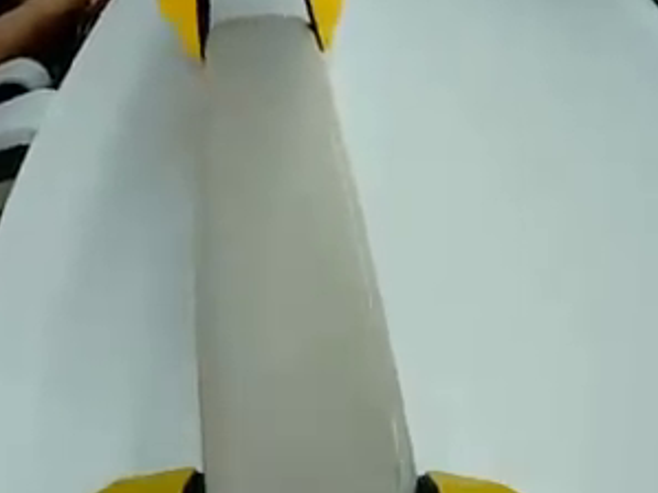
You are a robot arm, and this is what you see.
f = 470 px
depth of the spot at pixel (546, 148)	22.4 cm
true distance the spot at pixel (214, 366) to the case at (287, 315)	2.4 cm
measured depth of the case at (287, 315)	12.2 cm
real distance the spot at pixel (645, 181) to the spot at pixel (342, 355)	21.2 cm
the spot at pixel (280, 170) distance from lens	15.3 cm
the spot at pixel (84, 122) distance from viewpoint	23.1 cm
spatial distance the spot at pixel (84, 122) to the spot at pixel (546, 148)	25.4 cm
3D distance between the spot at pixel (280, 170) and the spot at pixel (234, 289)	4.6 cm
